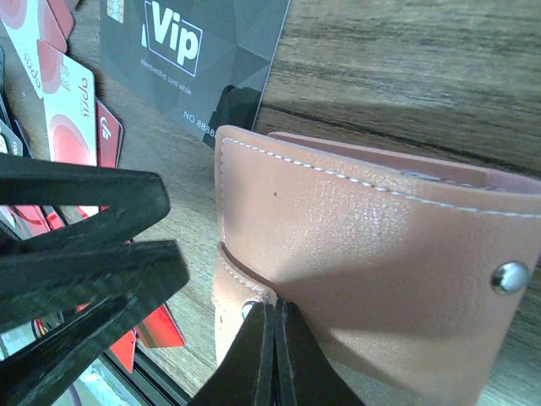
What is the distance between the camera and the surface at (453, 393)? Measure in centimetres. 7.5 cm.
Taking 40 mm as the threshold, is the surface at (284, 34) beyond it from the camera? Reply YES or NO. YES.
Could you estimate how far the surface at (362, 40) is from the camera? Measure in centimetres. 7.6 cm.
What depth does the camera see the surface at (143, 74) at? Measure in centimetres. 12.6 cm.
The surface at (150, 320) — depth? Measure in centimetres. 19.4 cm.
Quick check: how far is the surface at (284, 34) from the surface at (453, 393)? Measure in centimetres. 9.7 cm.
